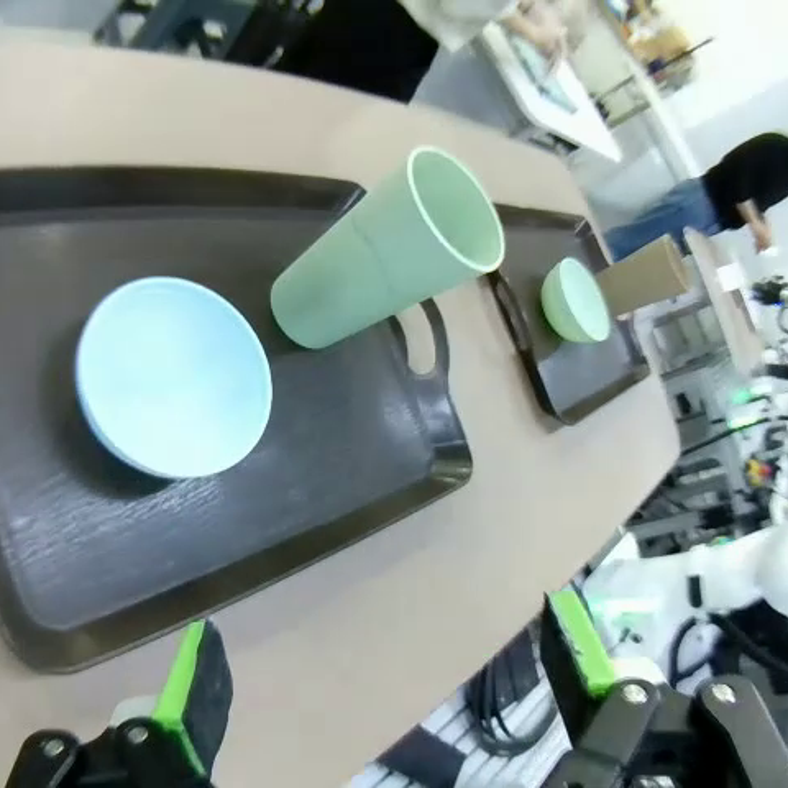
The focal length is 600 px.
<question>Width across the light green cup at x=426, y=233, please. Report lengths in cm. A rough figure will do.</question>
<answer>Close to 7 centimetres.</answer>
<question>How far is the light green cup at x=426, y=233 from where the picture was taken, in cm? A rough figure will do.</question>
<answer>It's about 33 centimetres away.</answer>
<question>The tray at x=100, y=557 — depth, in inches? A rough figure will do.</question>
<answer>12 inches from the camera.</answer>
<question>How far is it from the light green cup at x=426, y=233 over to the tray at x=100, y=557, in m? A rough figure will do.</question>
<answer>Roughly 0.26 metres.</answer>
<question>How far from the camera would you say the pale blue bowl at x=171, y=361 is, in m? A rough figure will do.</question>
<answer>It's 0.34 metres away.</answer>
